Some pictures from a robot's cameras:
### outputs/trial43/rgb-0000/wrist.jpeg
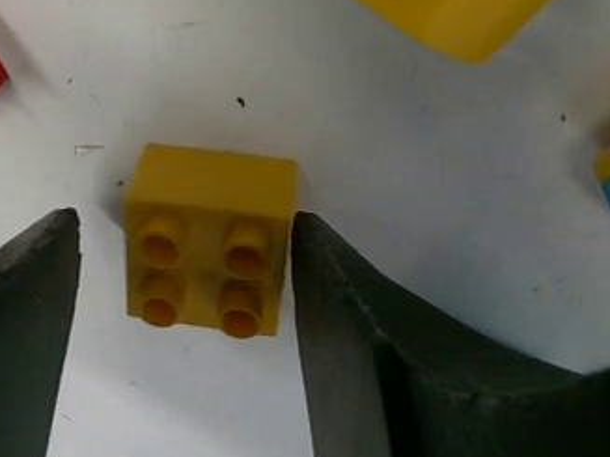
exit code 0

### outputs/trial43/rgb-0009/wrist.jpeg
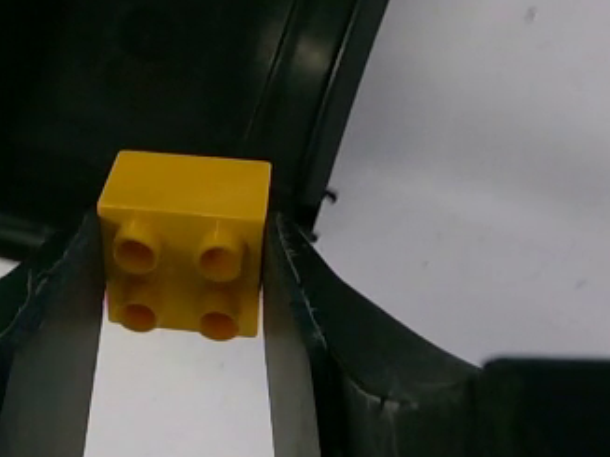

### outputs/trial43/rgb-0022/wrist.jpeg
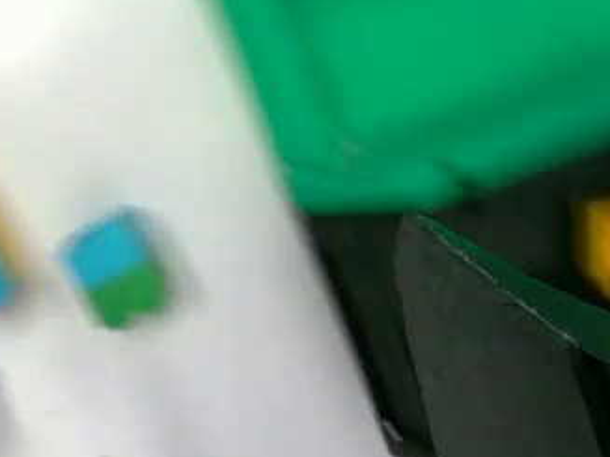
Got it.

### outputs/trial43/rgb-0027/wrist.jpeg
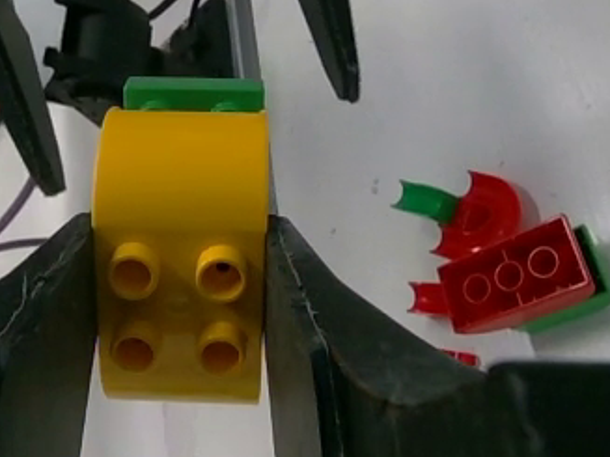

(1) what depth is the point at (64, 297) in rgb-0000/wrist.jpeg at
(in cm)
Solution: approximately 13.3 centimeters
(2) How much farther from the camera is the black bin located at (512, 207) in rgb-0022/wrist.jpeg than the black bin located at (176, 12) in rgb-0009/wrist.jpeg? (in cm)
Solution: 7.0 centimeters
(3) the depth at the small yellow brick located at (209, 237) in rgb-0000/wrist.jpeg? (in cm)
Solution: approximately 13.6 centimeters
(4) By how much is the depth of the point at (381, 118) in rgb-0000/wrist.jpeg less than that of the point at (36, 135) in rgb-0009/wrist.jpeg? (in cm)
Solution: 12.3 centimeters
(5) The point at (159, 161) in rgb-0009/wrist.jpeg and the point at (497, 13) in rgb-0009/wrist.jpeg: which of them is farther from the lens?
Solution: the point at (497, 13) in rgb-0009/wrist.jpeg
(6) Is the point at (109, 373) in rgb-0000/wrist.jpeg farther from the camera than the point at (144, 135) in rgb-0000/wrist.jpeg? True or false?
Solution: true
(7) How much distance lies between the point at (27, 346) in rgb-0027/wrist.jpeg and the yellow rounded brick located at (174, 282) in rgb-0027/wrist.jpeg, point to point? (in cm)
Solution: approximately 5.0 centimeters
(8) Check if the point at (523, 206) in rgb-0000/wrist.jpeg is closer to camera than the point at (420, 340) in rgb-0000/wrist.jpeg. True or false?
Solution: false
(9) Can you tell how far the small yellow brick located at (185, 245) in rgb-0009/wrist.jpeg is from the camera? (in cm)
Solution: approximately 13.8 centimeters
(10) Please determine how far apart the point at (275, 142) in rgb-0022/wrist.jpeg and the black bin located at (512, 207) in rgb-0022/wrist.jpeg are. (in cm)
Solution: approximately 11.7 centimeters
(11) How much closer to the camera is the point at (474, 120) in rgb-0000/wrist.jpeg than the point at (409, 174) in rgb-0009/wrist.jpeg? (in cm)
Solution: 16.6 centimeters
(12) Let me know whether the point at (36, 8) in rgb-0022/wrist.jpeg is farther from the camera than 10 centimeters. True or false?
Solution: true
